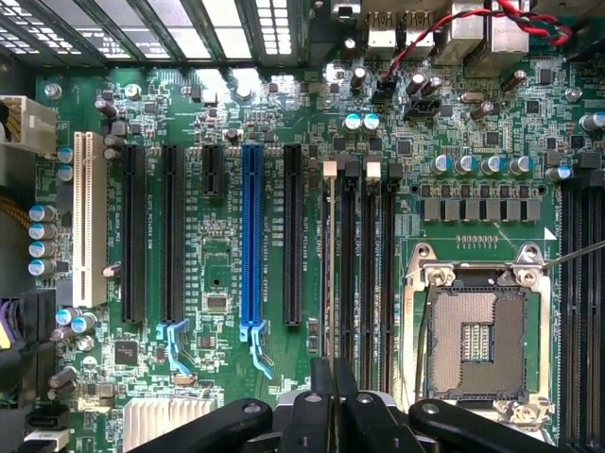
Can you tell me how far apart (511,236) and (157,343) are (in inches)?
7.62

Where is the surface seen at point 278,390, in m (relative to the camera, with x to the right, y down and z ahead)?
(-0.012, 0.084, 0.194)

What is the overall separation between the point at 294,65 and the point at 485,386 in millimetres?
194

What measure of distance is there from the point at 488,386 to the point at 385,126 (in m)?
0.145

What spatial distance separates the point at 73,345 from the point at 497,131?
0.249 meters

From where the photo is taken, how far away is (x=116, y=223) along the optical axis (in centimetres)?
19.4

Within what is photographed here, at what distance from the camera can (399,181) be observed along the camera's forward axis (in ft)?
0.588

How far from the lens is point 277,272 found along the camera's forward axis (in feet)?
0.635

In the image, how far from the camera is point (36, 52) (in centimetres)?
17.9

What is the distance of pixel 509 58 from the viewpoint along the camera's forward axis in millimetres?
170

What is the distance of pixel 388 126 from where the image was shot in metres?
0.194

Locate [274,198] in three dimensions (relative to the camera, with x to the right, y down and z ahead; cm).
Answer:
(-1.4, -1.7, 19.4)

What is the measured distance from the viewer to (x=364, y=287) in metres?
0.192

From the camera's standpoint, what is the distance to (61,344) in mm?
194

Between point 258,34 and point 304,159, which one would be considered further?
point 304,159

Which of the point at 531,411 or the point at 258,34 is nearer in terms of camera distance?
the point at 258,34

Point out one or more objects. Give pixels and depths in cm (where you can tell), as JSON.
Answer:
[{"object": "ram", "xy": [330, 264]}, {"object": "open CPU socket", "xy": [472, 340], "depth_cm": 19.2}]
